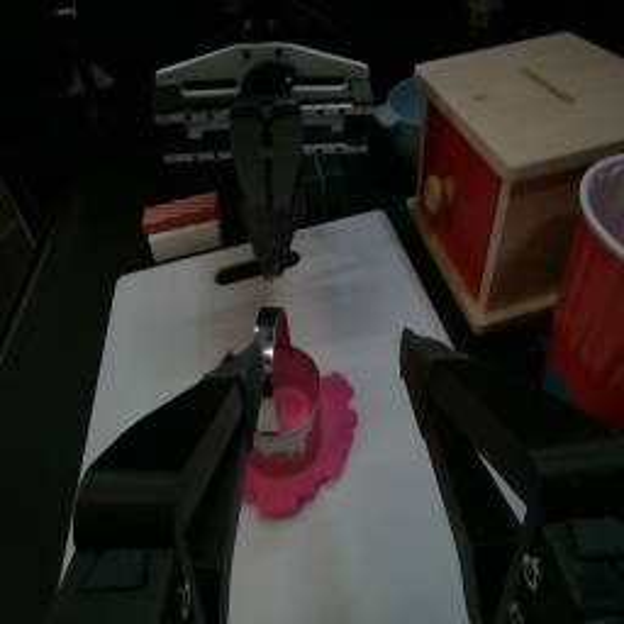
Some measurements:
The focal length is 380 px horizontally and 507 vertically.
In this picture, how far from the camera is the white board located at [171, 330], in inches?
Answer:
13.1in
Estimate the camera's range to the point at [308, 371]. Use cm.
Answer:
25.8cm
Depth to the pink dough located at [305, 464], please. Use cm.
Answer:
24.1cm
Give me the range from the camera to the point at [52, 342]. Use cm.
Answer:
33.2cm
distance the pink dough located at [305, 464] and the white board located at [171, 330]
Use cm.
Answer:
16.1cm
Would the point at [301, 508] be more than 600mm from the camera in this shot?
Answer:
no
